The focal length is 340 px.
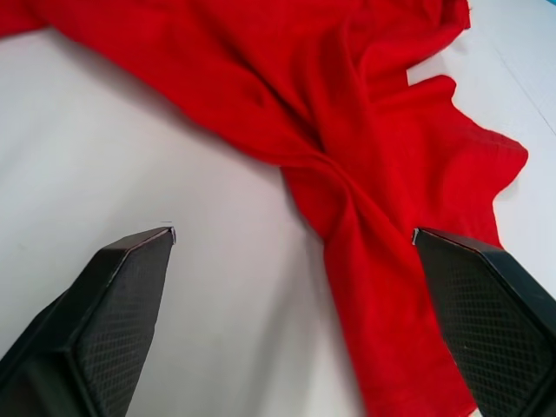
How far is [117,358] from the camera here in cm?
6.5

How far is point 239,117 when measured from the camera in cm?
17.0

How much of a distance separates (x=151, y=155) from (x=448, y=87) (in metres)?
0.21

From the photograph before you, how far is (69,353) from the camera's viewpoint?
52mm

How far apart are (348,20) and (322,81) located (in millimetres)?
71

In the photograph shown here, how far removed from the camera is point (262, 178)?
16.3 cm

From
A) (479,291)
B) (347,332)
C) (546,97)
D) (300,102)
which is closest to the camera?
(479,291)

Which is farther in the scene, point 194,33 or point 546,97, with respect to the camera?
point 546,97

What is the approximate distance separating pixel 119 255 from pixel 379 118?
180 millimetres

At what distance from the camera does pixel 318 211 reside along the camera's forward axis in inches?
6.24

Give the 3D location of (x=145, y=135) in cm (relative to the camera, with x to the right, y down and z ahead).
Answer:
(-6.0, -3.2, 15.4)

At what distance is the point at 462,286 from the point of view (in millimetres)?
76

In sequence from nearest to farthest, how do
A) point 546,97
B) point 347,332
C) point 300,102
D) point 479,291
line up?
point 479,291, point 347,332, point 300,102, point 546,97

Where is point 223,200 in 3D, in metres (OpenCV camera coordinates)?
(-0.024, -0.003, 0.150)

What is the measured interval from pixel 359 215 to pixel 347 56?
0.297 ft

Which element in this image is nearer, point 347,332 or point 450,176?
point 347,332

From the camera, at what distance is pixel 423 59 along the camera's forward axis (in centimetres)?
24.6

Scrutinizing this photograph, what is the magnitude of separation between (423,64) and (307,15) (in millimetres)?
100

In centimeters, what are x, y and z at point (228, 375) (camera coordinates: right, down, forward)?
(-1.7, 5.9, 11.8)

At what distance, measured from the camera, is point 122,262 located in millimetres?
68

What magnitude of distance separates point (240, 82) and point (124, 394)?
15.4 cm

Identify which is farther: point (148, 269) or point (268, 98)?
point (268, 98)

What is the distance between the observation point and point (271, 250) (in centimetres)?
14.6
